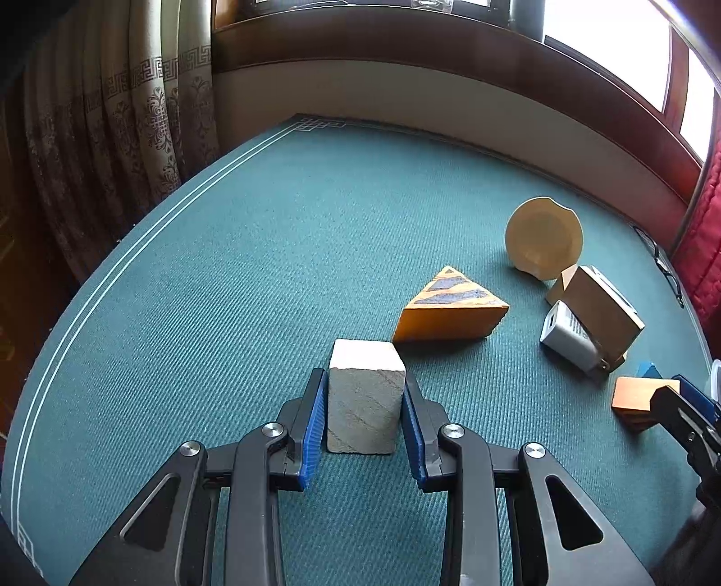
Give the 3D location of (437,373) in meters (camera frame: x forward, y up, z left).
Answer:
(0.137, -0.035, -0.040)

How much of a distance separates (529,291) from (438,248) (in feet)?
0.253

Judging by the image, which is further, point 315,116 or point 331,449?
point 315,116

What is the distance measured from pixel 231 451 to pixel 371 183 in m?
0.256

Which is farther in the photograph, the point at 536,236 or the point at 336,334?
the point at 536,236

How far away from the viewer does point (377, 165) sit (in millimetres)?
289

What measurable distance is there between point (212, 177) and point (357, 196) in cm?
17.3

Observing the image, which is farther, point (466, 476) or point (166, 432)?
point (166, 432)

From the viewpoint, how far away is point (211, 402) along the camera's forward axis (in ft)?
0.385

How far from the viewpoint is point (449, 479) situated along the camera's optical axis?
64mm

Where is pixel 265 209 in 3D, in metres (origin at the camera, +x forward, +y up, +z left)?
(0.220, 0.082, 0.082)

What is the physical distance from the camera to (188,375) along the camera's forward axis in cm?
12.4

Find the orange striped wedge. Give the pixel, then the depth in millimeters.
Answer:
[451, 311], 128 millimeters

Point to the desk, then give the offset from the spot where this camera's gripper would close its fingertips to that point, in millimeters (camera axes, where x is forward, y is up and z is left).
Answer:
(225, 271), offset (42, 58, 91)

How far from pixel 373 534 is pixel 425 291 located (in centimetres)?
11.4

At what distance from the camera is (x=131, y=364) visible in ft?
0.400

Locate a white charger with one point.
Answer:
(568,338)

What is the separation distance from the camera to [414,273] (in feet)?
0.593

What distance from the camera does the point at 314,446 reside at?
8.1 cm

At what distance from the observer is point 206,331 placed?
14.2 centimetres
